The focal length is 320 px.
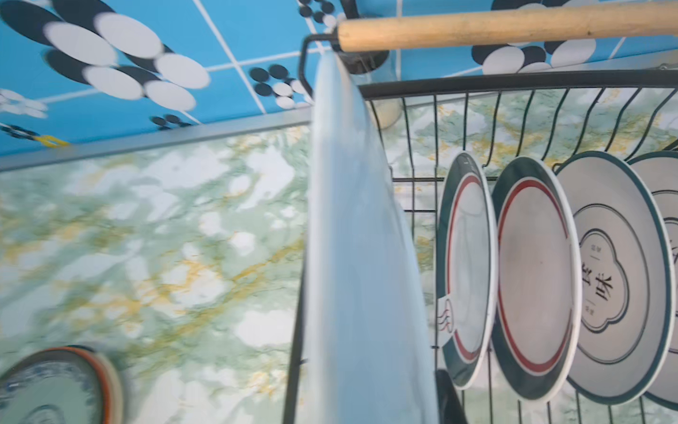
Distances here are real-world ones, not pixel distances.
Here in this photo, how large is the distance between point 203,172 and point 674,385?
0.524 metres

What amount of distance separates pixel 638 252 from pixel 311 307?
216 millimetres

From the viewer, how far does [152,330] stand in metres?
0.421

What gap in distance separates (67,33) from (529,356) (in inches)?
20.85

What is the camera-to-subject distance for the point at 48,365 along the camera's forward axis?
1.330 feet

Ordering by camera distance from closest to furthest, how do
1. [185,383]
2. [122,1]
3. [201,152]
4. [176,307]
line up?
[122,1]
[185,383]
[176,307]
[201,152]

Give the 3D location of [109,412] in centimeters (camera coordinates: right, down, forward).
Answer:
(-22.9, 19.2, 38.5)

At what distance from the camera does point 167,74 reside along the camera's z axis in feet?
1.462

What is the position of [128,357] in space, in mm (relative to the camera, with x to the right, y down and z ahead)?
(-232, 154, 419)

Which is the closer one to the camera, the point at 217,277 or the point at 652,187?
the point at 652,187

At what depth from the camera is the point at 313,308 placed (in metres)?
0.069

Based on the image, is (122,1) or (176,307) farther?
(176,307)

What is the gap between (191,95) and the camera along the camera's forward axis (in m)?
0.475

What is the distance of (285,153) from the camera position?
0.448 metres

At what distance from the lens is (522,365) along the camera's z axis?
0.212 metres

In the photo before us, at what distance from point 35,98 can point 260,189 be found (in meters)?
0.304

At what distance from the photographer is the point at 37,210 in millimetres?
522

